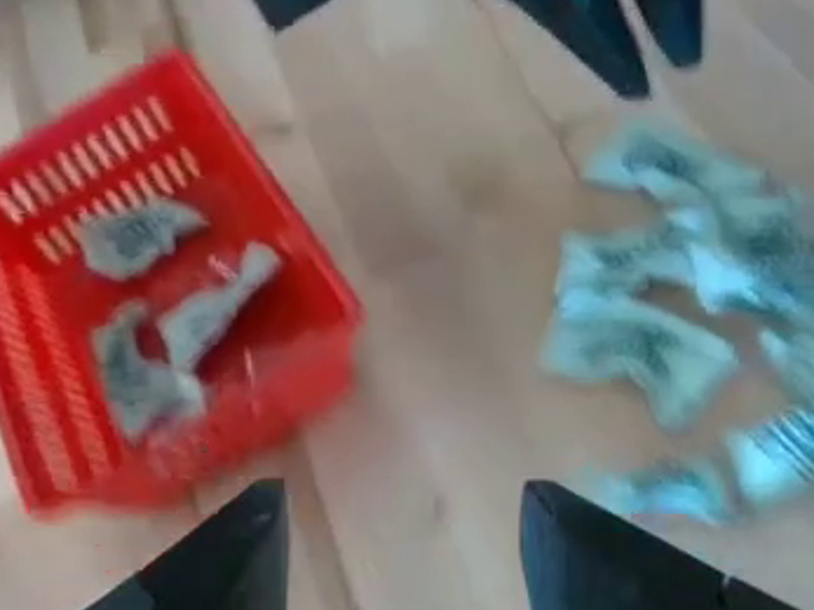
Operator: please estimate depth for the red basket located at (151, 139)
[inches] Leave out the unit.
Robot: 12.0
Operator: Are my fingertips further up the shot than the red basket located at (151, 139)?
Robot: no
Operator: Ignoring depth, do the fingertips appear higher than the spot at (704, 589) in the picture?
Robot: yes
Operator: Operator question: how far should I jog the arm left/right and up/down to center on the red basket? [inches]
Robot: left by 3.4 / up by 1.7
